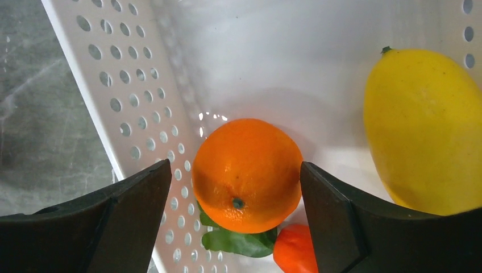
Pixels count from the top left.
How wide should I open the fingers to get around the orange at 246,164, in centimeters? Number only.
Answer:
6.3
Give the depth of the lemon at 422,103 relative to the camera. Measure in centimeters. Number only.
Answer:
12.4
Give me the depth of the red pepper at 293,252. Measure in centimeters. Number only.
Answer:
18.0
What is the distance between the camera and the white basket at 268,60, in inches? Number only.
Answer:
7.1
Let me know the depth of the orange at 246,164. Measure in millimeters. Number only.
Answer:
132
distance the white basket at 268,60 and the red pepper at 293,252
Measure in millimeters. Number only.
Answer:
142
